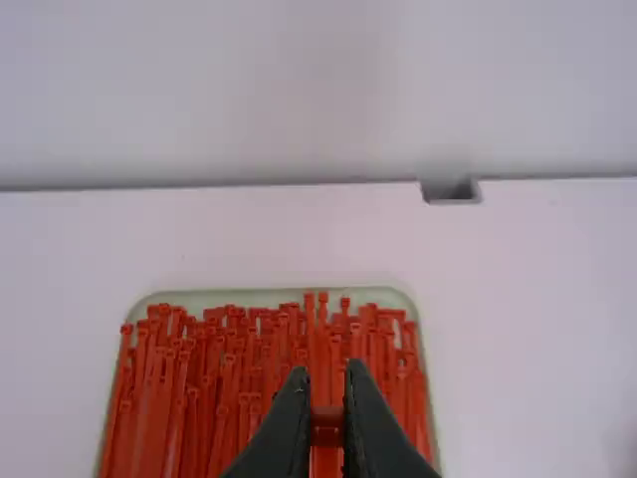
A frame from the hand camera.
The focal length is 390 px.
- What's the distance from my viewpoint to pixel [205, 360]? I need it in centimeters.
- 32.5 cm
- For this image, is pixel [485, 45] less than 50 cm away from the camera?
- yes
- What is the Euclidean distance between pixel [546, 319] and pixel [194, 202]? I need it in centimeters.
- 37.2 cm
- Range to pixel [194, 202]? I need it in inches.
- 16.4 in
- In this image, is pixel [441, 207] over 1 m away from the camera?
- no
